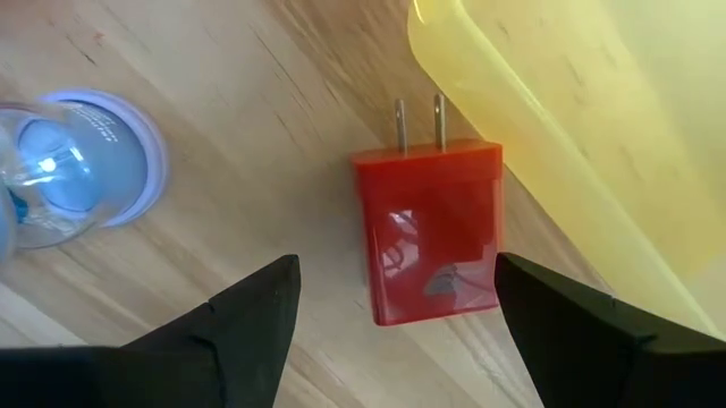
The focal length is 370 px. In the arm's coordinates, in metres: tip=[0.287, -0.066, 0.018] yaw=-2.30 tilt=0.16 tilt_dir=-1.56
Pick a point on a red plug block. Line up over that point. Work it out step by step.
Red plug block: at (431, 231)
Going straight down, the gripper lands at: (403, 262)
Gap right in the picture ≈ 0.008 m
Gap up in the picture ≈ 0.010 m
Picture right, in the arm's axes = (cos(yaw), sin(yaw)) = (cos(-2.30), sin(-2.30)) = (-0.666, -0.746)
Picture up, in the arm's axes = (-sin(yaw), cos(yaw)) = (0.746, -0.666)
Move = gap right × picture right + gap up × picture up = 0.008 × (-0.666, -0.746) + 0.010 × (0.746, -0.666) = (0.002, -0.013) m
Goal = tip + move = (0.287, -0.066) + (0.002, -0.013) = (0.289, -0.079) m
Distance to move = √(0.002² + (-0.013)²) = 0.013 m
Lined up before the move (within 0.02 m)? 0.013 < 0.02, so yes
